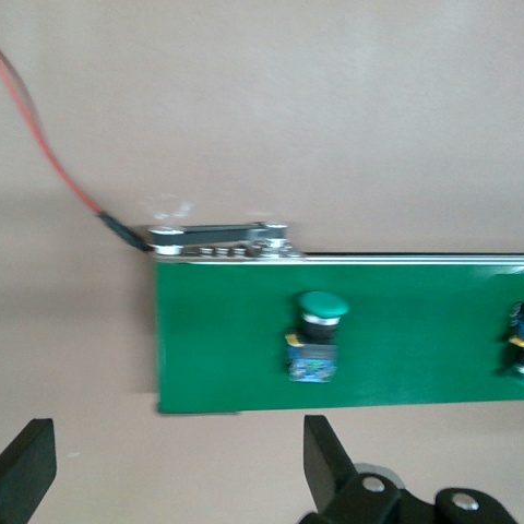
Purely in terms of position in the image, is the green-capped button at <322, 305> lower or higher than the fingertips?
higher
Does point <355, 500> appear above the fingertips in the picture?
no
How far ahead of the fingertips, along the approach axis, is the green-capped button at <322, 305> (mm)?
217
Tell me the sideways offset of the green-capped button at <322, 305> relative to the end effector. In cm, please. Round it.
11 right
